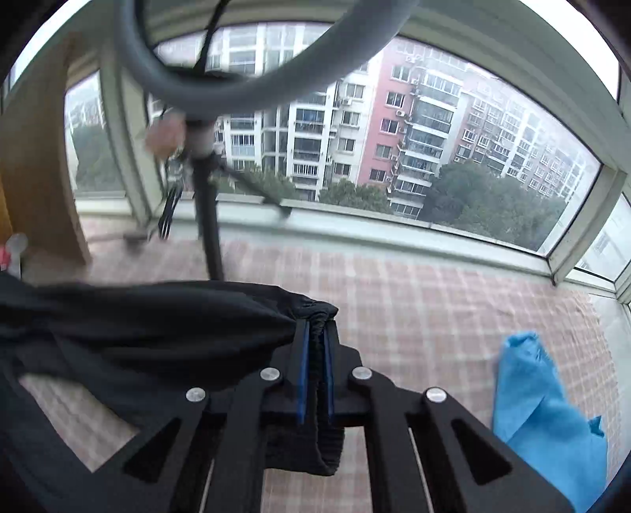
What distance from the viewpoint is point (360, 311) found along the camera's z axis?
31.1 cm

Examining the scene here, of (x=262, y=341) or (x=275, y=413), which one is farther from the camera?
(x=262, y=341)

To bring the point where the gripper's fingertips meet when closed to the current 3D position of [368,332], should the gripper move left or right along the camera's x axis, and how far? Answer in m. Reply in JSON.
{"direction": "right", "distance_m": 0.065}

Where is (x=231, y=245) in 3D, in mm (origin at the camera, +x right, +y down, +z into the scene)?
(-134, -28, 368)

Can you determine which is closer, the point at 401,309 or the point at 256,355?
the point at 256,355

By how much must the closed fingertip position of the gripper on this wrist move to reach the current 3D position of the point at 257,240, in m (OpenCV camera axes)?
(-0.095, -0.073, 0.251)

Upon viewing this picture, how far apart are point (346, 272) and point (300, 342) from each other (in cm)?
26.1

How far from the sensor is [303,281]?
0.335 metres

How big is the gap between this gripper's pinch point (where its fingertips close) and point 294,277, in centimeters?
21.2

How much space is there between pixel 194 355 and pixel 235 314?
3.7 centimetres

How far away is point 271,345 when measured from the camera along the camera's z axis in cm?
12.5

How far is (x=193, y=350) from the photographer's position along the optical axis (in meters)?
0.121

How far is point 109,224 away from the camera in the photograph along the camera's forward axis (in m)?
0.372

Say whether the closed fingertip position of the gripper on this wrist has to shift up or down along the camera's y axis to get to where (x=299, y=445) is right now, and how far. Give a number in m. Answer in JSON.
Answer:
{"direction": "down", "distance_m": 0.059}

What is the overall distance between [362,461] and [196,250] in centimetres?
36.8

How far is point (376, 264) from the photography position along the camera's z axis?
37.0 cm

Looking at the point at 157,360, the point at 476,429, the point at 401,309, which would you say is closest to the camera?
the point at 476,429

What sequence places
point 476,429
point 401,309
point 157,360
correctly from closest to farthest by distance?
point 476,429
point 157,360
point 401,309

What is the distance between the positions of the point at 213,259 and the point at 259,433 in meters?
0.233

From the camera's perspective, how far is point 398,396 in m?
0.065

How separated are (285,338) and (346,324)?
182 millimetres

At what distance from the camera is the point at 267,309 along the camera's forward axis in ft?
0.430

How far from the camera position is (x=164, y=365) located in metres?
0.118

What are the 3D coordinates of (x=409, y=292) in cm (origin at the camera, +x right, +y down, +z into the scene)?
(13.8, 4.3, 33.9)

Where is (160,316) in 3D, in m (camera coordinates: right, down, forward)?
(-0.094, 0.032, 0.122)

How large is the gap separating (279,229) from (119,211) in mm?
370

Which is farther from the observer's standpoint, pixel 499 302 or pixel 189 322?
pixel 499 302
